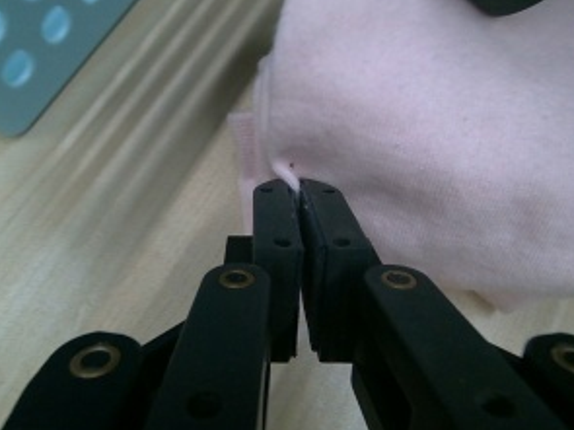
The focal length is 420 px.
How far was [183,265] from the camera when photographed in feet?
0.377

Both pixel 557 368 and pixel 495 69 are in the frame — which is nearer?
pixel 557 368

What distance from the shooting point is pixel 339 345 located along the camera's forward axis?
0.070m

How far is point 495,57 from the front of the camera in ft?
0.274

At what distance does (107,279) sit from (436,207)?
0.084 meters

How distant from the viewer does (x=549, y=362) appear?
51 mm

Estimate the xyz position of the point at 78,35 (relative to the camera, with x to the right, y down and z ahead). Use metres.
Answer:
(-0.058, -0.050, 0.115)

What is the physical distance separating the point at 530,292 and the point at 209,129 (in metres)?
0.093

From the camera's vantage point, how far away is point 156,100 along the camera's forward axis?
0.127 meters

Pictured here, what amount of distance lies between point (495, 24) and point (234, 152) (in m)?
0.072

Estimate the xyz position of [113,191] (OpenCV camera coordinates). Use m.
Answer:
(-0.049, -0.007, 0.118)

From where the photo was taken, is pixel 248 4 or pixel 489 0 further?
pixel 248 4

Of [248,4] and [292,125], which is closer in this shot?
[292,125]

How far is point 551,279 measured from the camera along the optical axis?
3.51 inches

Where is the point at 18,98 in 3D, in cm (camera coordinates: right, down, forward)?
(-7.0, -3.0, 10.5)

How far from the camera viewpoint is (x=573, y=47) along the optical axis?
8.8cm

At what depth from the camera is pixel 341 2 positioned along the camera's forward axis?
81 millimetres

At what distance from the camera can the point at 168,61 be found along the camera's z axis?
0.131 metres

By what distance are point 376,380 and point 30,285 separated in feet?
0.306

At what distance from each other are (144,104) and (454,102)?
0.088 m

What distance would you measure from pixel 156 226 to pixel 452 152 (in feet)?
0.256

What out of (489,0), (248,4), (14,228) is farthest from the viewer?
(248,4)

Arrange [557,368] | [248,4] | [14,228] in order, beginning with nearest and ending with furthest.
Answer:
[557,368], [14,228], [248,4]
